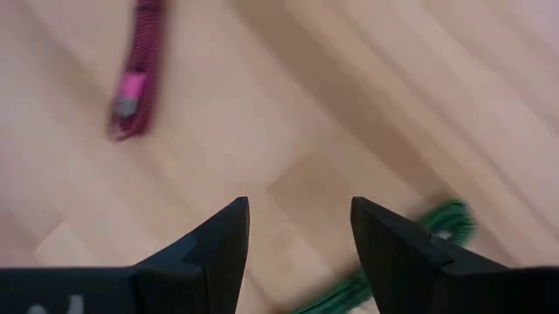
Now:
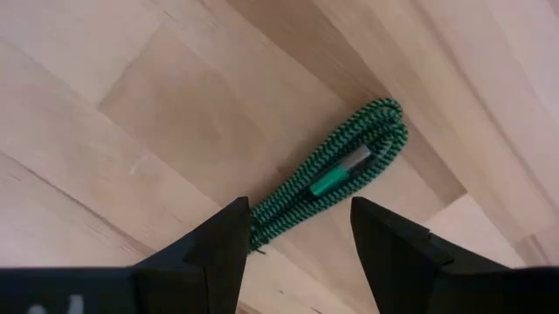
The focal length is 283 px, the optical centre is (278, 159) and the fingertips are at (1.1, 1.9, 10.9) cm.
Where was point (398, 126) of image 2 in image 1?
[467, 218]
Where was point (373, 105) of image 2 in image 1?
[446, 201]
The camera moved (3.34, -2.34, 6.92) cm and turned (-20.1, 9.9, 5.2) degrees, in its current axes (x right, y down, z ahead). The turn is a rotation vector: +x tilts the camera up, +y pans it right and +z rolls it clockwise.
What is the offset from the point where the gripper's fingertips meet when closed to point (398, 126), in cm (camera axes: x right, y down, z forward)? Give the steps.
Match in image 1: (467, 218)
Lens distortion: small
Without the rotation = (467, 218) rotated by (20.1, -9.9, -5.2) degrees = (403, 103)
Shift in y = 103 - 126 = -23 px
Pixels from centre = 103 - 159 = -56 px
Depth = (focal length * move down - pixels from centre * move ahead) / shift = (283 * (-2.34) - (-56) * 6.92) / (-23) = (-662.22 - (-387.52)) / (-23) = -274.7 / (-23) = 11.9 cm
Right of the camera = (x - centre x) * depth / focal length = (398 - 278) * 11.9 / 283 = 5.0 cm
Down from the camera = (y - centre y) * depth / focal length = (126 - 159) * 11.9 / 283 = -1.4 cm
Offset = (right, down, depth) - fingertips = (5.0, -1.4, 11.9) - (1.1, 1.9, 10.9) = (3.9, -3.3, 1.0) cm
Is that point where the fingertips would close? no
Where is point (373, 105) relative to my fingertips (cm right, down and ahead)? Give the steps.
Match in image 1: (446, 201)
Lens distortion: small
Without the rotation = (446, 201) rotated by (20.1, -9.9, -5.2) degrees = (386, 89)
Shift in y = 89 - 105 = -16 px
Pixels from centre = 89 - 159 = -70 px
Depth = (focal length * move down - pixels from centre * move ahead) / shift = (283 * (-2.34) - (-70) * 6.92) / (-16) = (-662.22 - (-484.4)) / (-16) = -177.82 / (-16) = 11.1 cm
Right of the camera = (x - centre x) * depth / focal length = (373 - 278) * 11.1 / 283 = 3.7 cm
Down from the camera = (y - centre y) * depth / focal length = (105 - 159) * 11.1 / 283 = -2.1 cm
Offset = (right, down, depth) - fingertips = (3.7, -2.1, 11.1) - (1.1, 1.9, 10.9) = (2.6, -4.0, 0.2) cm
Is that point where the fingertips would close? no
